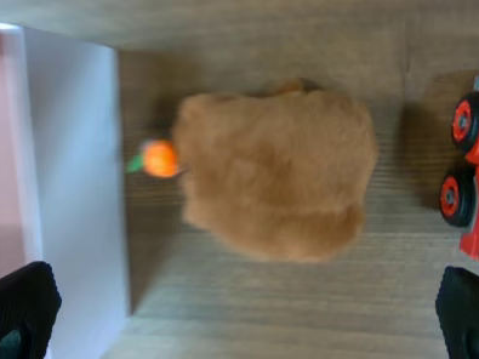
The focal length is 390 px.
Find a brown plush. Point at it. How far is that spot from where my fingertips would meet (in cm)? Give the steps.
Where the fingertips would meet: at (245, 283), depth ~ 9.5 cm
Brown plush: at (278, 152), depth ~ 19.0 cm
Forward = object depth - fingertip depth = 19.0 - 9.5 = 9.5 cm
Right of the fingertips ~ 1.6 cm
Down from the fingertips ~ -2.9 cm
Distance = sqrt(forward**2 + right**2 + down**2) = sqrt(9.5**2 + 1.6**2 + (-2.9)**2) = 10.1 cm
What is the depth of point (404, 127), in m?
0.24
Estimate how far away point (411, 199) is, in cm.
24.0
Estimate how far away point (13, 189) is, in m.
0.28
